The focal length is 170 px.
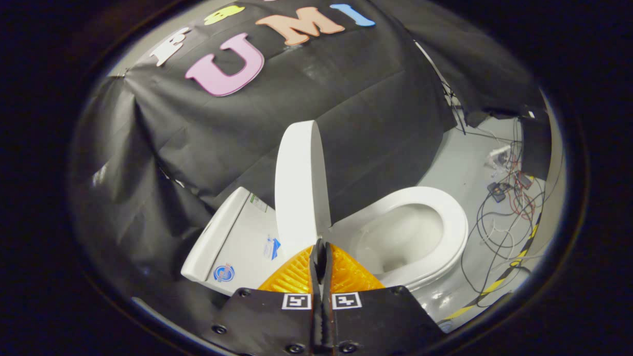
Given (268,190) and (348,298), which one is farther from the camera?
(268,190)

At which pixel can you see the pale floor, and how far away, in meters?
[459, 159], 0.804 meters

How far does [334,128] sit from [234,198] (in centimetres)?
47.7

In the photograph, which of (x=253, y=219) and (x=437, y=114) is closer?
(x=253, y=219)

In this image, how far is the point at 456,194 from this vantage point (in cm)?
63.9

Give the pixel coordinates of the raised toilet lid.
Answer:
[299, 186]

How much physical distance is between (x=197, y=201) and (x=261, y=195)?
28.0 cm

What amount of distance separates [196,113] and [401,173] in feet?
3.35

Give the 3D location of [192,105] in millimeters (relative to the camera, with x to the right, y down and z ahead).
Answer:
(-518, -345, 492)

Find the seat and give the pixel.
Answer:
(448,222)

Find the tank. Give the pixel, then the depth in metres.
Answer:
(232, 243), 0.307 metres

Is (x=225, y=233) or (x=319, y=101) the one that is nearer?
(x=225, y=233)

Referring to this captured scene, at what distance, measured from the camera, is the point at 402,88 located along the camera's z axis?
25.06 inches

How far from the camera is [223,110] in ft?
1.77

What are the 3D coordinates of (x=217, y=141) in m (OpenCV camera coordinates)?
(-0.395, -0.169, 0.580)

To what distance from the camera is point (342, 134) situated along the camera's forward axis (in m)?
0.67

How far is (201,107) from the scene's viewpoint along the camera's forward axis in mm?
508

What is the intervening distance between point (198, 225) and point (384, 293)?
59.7 cm

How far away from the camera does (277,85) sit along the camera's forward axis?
54.6 cm

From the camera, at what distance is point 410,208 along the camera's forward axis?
1.333ft

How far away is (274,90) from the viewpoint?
553mm
